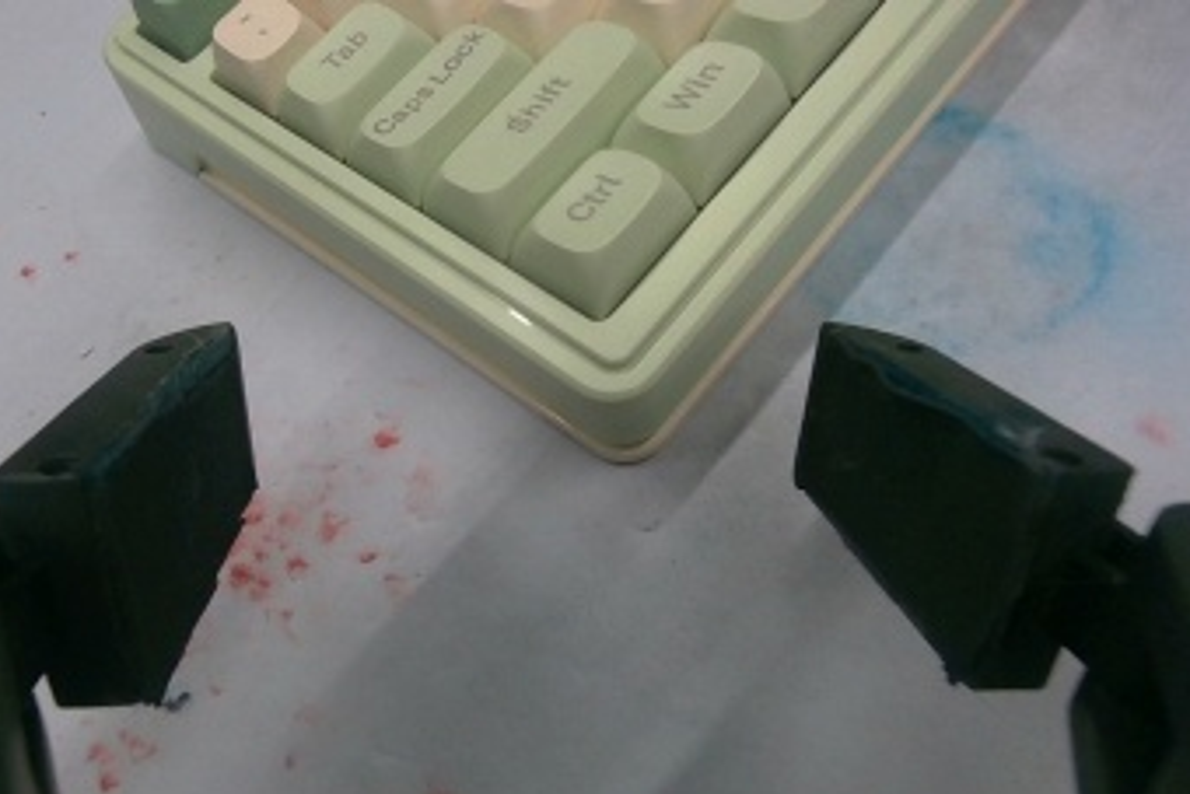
The width across the Ctrl key located at (596, 236) works out to 0.9 in.
Between the Ctrl key located at (596, 236) and the keyboard located at (575, 169), the distance is 0.7 in.
